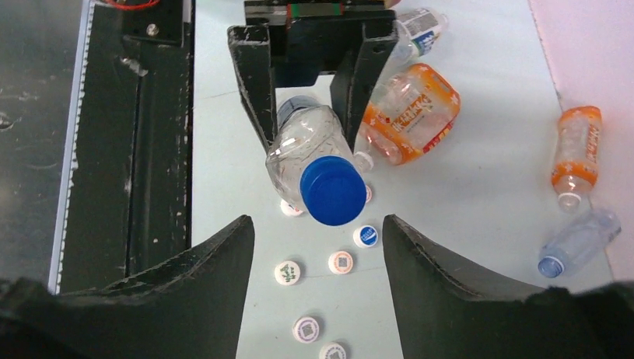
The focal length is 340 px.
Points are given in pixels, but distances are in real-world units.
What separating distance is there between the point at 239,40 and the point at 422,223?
0.401 meters

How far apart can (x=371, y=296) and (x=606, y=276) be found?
46.6cm

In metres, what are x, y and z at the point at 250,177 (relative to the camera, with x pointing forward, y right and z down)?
(0.432, -0.086, -0.002)

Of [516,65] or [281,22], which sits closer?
[281,22]

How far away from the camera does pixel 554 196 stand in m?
0.594

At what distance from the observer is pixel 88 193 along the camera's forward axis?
36.7 cm

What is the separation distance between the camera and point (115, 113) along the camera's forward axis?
0.399 metres

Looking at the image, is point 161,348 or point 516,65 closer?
point 161,348

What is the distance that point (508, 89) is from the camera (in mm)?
638

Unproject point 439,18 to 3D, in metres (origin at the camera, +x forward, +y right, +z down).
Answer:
(0.535, 0.198, -0.260)

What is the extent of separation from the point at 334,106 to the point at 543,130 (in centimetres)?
57.2

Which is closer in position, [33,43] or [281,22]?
[281,22]

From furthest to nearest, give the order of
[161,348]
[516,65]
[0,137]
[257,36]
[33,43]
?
[516,65] > [33,43] > [0,137] > [257,36] > [161,348]

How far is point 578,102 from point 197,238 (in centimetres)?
74.7

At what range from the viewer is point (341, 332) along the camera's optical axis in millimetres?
413

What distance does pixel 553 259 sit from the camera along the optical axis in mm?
508

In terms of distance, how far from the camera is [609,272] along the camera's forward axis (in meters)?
0.589

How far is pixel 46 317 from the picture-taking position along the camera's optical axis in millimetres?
42

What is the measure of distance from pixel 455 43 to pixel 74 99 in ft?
2.020

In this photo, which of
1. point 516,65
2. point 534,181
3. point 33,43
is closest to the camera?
point 33,43

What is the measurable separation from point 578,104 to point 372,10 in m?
0.685

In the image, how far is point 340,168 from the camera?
0.498 feet

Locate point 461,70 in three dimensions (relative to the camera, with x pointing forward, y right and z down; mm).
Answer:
(611, 266, -201)
